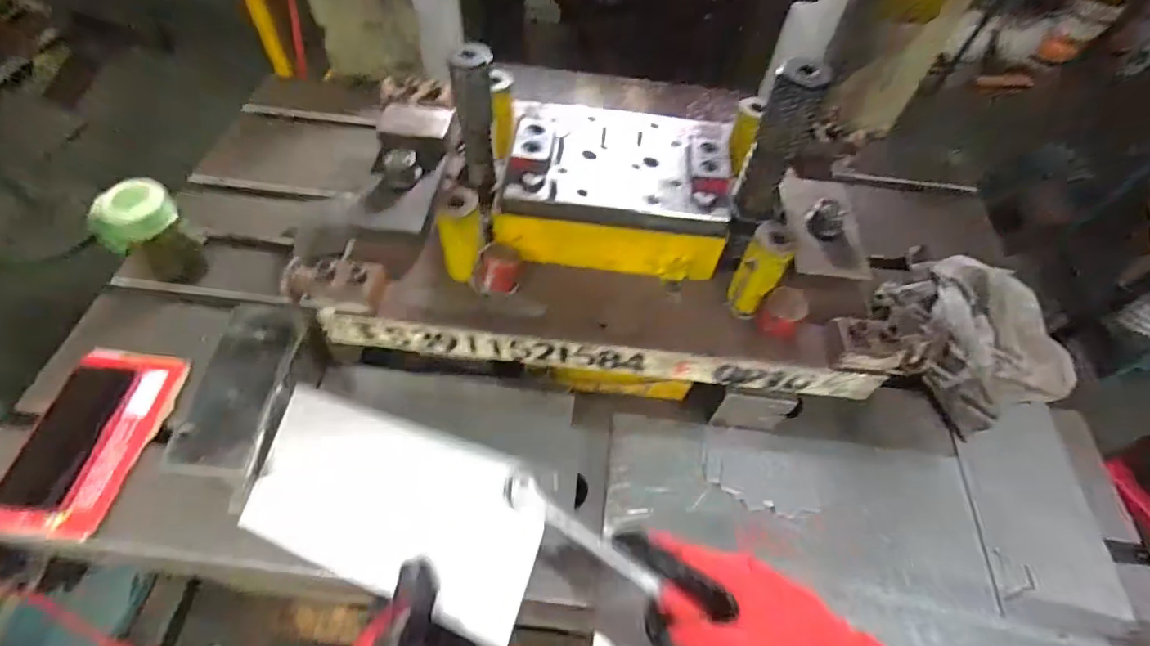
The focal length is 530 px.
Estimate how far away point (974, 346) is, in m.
0.64
